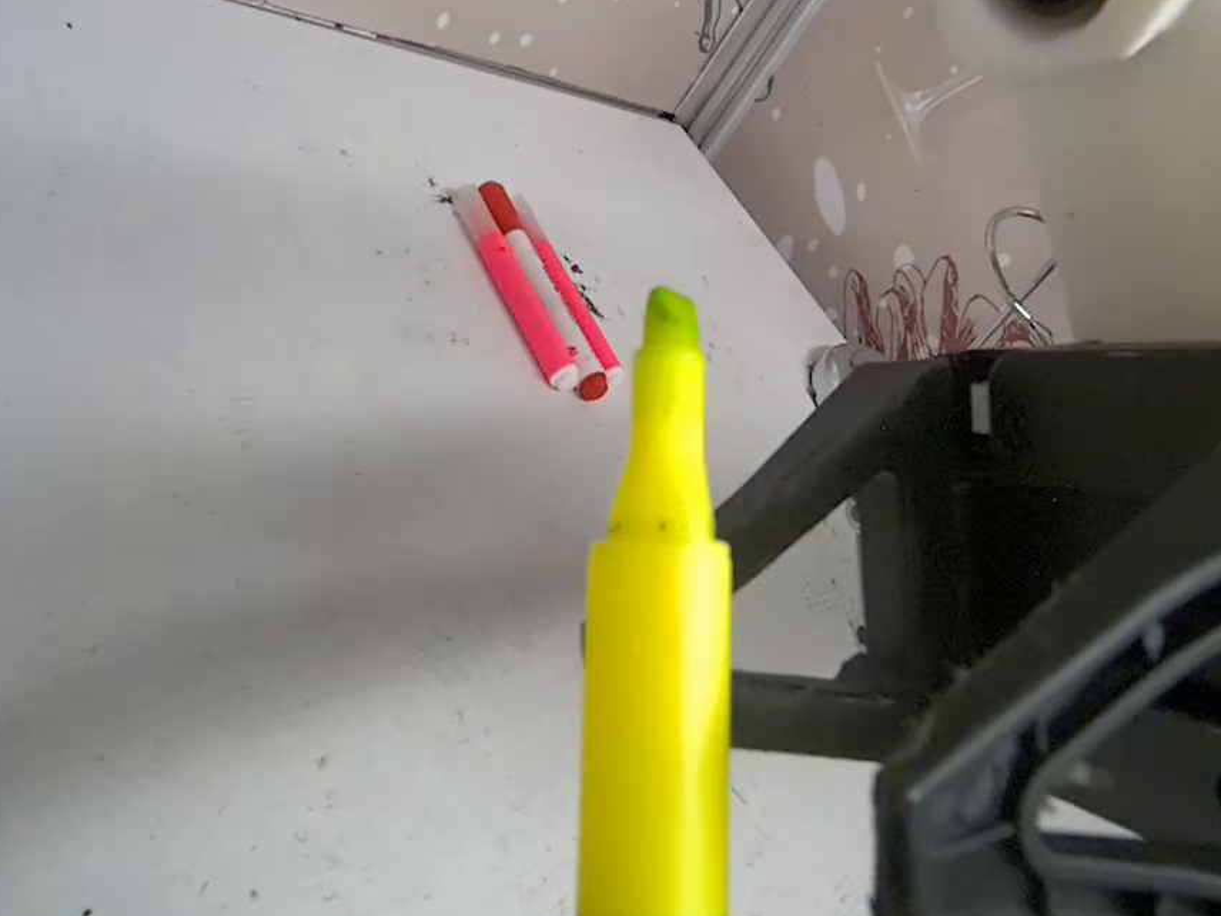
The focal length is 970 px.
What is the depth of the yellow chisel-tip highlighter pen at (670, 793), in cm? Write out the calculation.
Actual size ≈ 1.4 cm
Edges: (582, 792), (728, 794)
Apparent size = √((728 - 582)² + (794 - 792)²) = 146 px
Depth = focal length · actual size / apparent size = 970 · 1.4 / 146 = 9.3 cm
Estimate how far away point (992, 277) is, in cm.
74.9
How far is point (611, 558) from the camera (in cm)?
9.7
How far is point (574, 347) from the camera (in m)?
0.495
